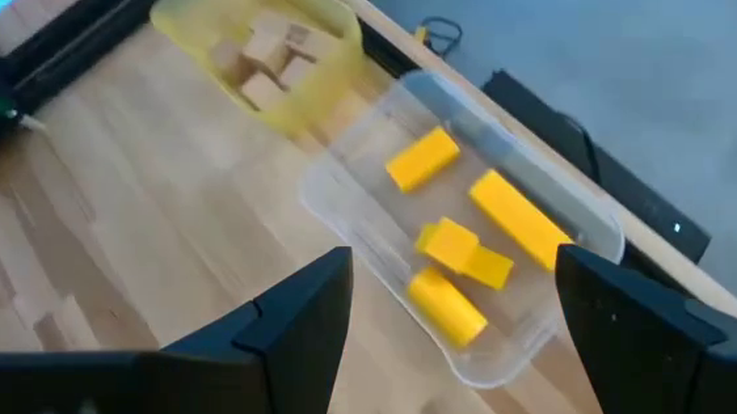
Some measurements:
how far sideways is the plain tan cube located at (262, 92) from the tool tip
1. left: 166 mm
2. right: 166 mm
1.
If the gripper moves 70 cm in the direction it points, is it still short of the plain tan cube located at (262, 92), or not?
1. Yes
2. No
2.
